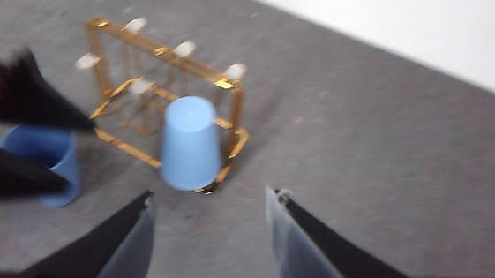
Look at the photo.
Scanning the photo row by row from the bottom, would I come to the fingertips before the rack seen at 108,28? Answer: Yep.
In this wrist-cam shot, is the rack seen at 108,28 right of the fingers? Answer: Nope.
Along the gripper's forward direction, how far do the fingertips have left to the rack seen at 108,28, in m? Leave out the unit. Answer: 0.407
